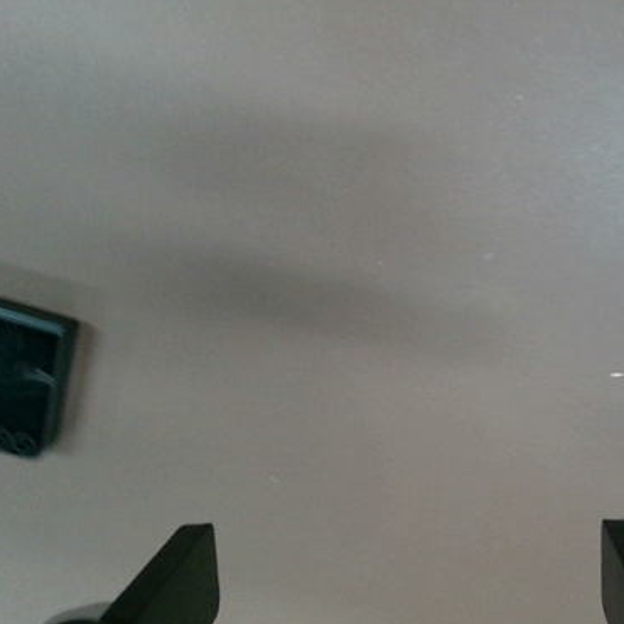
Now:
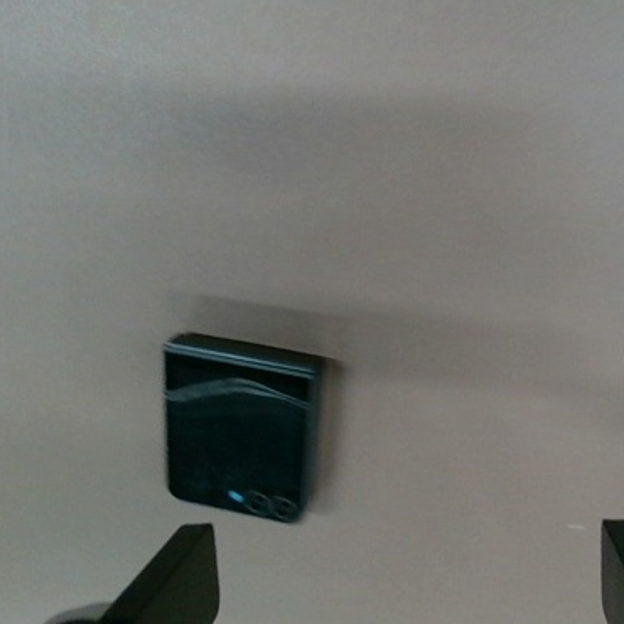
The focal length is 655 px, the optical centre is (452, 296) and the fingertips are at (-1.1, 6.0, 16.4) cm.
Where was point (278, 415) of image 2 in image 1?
[31, 364]
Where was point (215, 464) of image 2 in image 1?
out of view
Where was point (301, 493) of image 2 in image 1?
[42, 432]
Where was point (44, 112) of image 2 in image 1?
out of view
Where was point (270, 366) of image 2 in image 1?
[26, 322]
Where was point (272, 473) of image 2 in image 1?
[19, 413]
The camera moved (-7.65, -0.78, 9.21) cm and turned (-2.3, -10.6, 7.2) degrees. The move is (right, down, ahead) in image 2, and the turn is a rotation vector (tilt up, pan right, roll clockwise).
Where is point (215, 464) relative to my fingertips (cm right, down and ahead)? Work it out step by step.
In image 1: out of view, so can't triangulate
Depth: about 30.5 cm
Right of the camera = (x - centre x) * depth / focal length = (215 - 452) * 30.5 / 655 = -11.0 cm
Down from the camera = (y - centre y) * depth / focal length = (464 - 296) * 30.5 / 655 = 7.8 cm
Offset = (right, down, depth) - fingertips = (-11.0, 7.8, 30.5) - (-1.1, 6.0, 16.4) = (-9.9, 1.8, 14.1) cm
Is that point where the fingertips would close? no
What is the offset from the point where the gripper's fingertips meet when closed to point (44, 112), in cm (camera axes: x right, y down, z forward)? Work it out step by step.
In image 1: out of view, so can't triangulate
Depth: about 28.4 cm
Right of the camera: about -17.9 cm
Down from the camera: about -8.1 cm
Offset = (right, down, depth) - fingertips = (-17.9, -8.1, 28.4) - (-1.1, 6.0, 16.4) = (-16.8, -14.1, 12.0) cm
Is that point where the fingertips would close? no
